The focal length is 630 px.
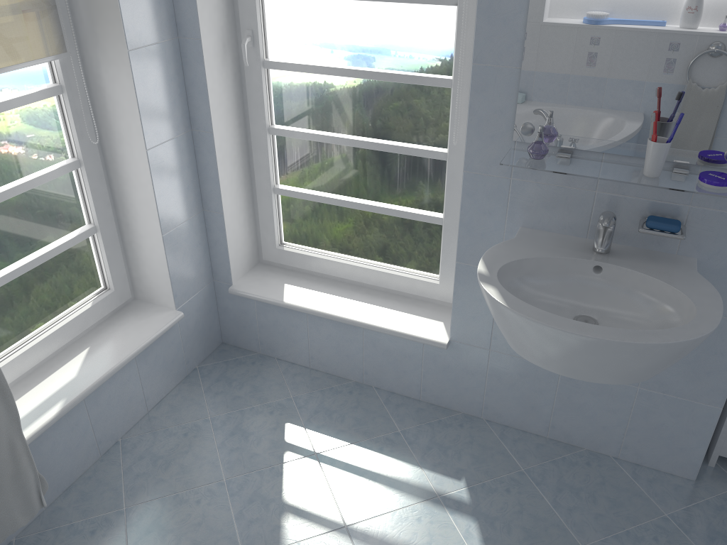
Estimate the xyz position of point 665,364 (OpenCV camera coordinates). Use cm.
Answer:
(76, 23, 157)

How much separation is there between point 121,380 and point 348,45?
1459mm

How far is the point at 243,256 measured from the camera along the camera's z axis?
2718mm

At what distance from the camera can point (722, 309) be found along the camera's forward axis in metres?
1.60

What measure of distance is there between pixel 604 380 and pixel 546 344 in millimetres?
198

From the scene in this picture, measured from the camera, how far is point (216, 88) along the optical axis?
7.59 ft

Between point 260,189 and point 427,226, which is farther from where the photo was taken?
point 260,189

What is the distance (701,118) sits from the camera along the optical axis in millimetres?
1656

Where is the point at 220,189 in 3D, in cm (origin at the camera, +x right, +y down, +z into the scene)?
(-56, -32, 247)

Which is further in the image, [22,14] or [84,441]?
[84,441]

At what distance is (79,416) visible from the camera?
2156 mm

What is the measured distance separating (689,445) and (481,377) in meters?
0.72

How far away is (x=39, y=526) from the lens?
2.04 metres

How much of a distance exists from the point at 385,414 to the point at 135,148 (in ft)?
4.46

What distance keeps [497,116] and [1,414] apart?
1.66 metres

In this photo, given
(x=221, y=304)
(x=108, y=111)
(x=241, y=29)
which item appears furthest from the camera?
(x=221, y=304)

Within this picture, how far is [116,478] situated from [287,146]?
1.38 metres

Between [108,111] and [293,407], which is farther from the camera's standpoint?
[293,407]

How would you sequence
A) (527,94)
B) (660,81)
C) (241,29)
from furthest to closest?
1. (241,29)
2. (527,94)
3. (660,81)

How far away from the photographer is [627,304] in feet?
5.92

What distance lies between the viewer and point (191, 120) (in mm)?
2366

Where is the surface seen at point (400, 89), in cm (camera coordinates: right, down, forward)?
(13, -64, 219)

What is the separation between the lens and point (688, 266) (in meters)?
1.79
